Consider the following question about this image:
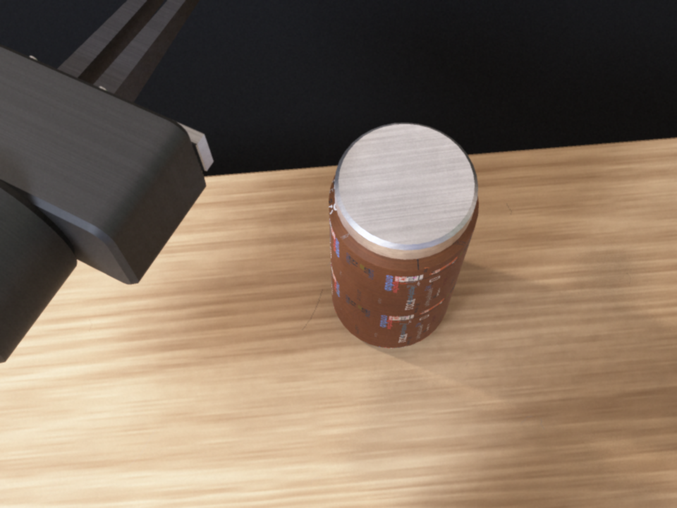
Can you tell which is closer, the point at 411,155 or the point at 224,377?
the point at 411,155

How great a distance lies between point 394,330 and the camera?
1.612 ft

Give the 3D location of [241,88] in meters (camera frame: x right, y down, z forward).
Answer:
(-0.086, -0.146, 0.748)

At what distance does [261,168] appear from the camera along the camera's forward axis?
881 millimetres

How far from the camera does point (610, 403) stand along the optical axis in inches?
20.29

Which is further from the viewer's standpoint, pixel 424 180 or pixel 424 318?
pixel 424 318

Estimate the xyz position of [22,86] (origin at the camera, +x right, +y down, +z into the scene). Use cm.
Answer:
(-12.0, -6.3, 32.1)

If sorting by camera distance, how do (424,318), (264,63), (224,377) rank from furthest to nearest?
(264,63)
(224,377)
(424,318)

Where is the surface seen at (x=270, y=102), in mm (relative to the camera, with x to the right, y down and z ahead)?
(-62, -138, 772)

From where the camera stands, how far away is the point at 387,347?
0.522m

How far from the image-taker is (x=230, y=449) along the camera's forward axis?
0.505 m

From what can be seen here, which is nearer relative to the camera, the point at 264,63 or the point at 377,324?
the point at 377,324

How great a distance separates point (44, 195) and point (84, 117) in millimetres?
34

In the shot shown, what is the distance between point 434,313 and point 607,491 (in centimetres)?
14.6

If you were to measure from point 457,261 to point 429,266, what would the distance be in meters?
0.026

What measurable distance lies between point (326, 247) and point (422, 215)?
16.8cm

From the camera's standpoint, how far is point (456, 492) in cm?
49.5

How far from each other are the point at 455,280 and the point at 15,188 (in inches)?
9.85

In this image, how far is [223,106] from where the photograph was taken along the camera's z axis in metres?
0.771

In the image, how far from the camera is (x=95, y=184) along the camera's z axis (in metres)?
0.299

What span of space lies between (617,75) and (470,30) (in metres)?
0.170

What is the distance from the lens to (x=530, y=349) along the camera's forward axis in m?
0.529

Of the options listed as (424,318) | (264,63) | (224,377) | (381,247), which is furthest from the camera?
(264,63)
